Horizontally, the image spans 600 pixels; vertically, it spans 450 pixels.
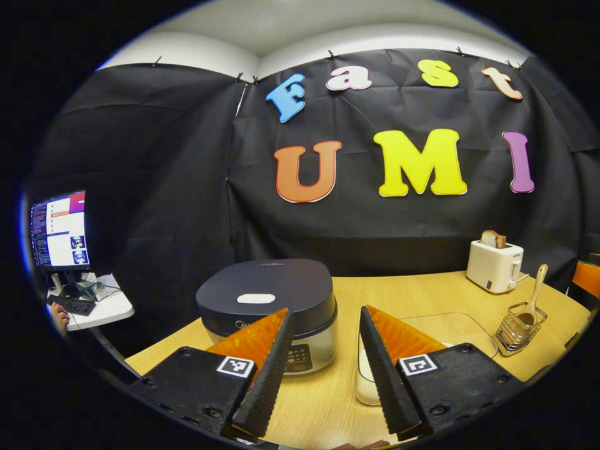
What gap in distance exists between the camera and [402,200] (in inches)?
25.31

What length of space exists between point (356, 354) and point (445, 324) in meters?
0.23

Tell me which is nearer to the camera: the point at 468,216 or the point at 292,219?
the point at 468,216

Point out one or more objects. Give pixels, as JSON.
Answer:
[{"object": "wooden table", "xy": [331, 400]}]

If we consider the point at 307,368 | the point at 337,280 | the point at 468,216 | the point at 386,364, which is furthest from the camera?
the point at 337,280

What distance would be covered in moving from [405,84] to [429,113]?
21.0 centimetres

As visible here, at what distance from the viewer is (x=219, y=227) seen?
0.96 metres

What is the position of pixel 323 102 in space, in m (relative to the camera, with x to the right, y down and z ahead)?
(0.086, -0.668, 0.774)

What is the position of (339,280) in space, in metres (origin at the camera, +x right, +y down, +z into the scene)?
(0.151, 0.247, 0.734)

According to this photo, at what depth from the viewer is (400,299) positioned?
1.628 feet

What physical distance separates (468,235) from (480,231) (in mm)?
56

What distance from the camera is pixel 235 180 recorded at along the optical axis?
3.104ft

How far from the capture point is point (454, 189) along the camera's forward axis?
531 millimetres

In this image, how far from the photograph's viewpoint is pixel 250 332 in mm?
102

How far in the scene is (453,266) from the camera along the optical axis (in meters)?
0.59

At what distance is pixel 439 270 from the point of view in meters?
0.62

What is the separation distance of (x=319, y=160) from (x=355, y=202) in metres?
0.26

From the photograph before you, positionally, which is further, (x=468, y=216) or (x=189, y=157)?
(x=189, y=157)
